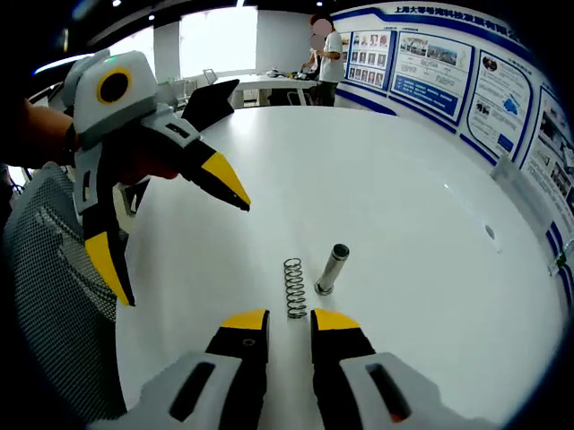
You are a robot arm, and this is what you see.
Q1. How big is the depth gap between the coil spring at <294, 287> and the short metal pin at <330, 269>? Roughly is fine.
A1. The additional distance from the camera to the coil spring at <294, 287>, beyond the short metal pin at <330, 269>, is 3 cm.

Q2. Check: the spot at pixel <265, 203> nearer than 33 cm to camera? Reply YES or NO.
A2. YES

Q3. I'd like the distance from the camera to the spot at pixel <360, 208>. Roughly is fine.
A3. In camera coordinates, the spot at pixel <360, 208> has a depth of 23 cm.

